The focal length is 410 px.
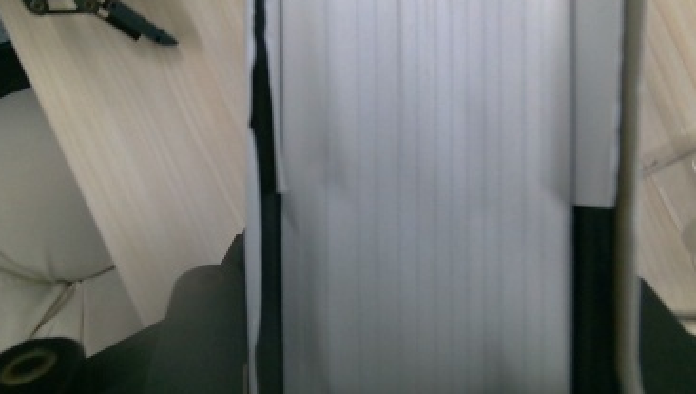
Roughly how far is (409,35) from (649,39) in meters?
0.265

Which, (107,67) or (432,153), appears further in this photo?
(107,67)

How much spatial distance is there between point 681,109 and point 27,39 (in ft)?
1.349

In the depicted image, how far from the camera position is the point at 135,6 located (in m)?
0.256

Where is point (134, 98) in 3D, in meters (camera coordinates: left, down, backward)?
(0.136, -0.063, -0.258)

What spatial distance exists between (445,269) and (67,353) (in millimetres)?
57

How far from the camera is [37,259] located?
0.349 metres

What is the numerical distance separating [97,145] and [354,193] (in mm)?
255

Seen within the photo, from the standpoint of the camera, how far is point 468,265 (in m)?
0.064

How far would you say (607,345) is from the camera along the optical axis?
0.063 meters

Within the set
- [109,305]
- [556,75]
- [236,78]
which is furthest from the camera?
[109,305]

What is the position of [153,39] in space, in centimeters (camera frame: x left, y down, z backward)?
(11.3, -9.2, -23.6)

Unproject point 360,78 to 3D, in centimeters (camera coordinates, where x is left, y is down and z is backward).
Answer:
(-0.2, -1.8, -6.3)

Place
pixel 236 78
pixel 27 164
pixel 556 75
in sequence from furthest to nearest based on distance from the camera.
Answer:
1. pixel 27 164
2. pixel 236 78
3. pixel 556 75

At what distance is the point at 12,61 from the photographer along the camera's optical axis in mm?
408

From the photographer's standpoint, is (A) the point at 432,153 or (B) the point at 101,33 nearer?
(A) the point at 432,153

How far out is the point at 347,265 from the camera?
65mm

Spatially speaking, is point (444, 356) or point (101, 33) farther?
point (101, 33)

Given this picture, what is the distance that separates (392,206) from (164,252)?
23.6 centimetres

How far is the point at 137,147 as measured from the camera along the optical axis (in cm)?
26.0

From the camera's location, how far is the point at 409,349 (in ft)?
0.216

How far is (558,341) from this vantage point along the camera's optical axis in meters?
0.065
